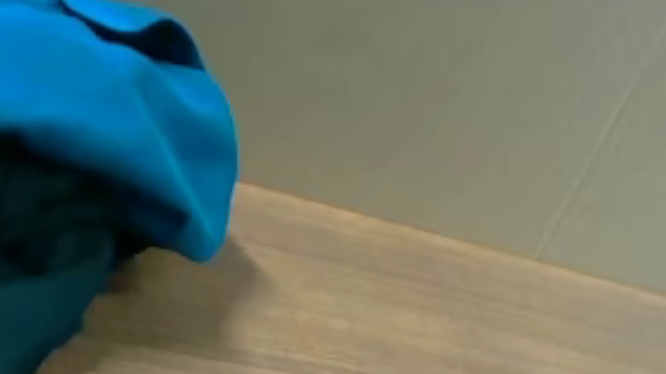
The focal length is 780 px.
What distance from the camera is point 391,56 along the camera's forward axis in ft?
1.913

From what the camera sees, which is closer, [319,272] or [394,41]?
[319,272]

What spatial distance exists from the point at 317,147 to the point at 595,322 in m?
0.252

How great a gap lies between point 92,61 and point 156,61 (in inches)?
3.00

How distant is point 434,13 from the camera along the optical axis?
1.877 feet

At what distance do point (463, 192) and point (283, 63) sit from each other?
176 mm

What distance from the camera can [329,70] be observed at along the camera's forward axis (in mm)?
587

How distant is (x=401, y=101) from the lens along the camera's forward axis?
59.8 centimetres

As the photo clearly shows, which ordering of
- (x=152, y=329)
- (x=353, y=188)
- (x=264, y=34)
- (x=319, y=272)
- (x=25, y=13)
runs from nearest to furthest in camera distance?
(x=25, y=13), (x=152, y=329), (x=319, y=272), (x=264, y=34), (x=353, y=188)

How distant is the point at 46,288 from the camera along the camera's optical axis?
0.345m

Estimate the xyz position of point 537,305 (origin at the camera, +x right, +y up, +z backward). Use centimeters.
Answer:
(15.5, -9.0, -58.3)

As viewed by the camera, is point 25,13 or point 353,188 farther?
point 353,188

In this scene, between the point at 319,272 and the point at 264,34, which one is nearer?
the point at 319,272

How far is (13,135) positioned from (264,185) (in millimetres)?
308

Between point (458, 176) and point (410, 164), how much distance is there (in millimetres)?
40

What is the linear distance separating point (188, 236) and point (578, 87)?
33.9 cm

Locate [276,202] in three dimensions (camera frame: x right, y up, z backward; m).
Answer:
(-0.044, -0.013, -0.607)

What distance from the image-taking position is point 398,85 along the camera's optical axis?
59.3 cm

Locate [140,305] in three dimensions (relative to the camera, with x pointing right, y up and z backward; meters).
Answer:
(-0.108, -0.067, -0.429)

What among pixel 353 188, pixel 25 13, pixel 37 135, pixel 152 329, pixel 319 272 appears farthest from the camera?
pixel 353 188

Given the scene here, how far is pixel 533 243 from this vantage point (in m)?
0.652

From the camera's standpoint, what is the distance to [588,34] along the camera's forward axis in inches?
22.89

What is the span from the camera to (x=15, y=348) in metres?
0.327
